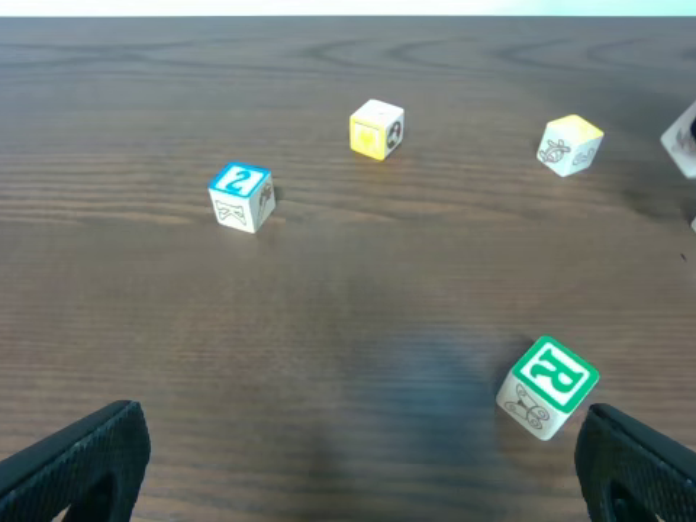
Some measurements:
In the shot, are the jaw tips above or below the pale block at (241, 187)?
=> Below.
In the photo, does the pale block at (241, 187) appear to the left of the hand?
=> Yes.
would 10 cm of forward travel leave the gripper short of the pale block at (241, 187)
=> Yes.
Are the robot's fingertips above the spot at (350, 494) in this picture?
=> Yes.
